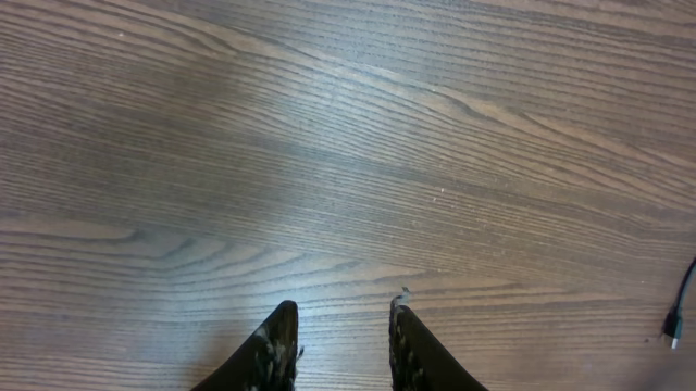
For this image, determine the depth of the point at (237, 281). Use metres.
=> 0.301
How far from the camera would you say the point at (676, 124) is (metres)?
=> 0.353
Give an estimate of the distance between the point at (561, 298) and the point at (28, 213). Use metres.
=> 0.493
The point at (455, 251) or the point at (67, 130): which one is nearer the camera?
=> point at (67, 130)
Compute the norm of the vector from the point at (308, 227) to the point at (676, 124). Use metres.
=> 0.382
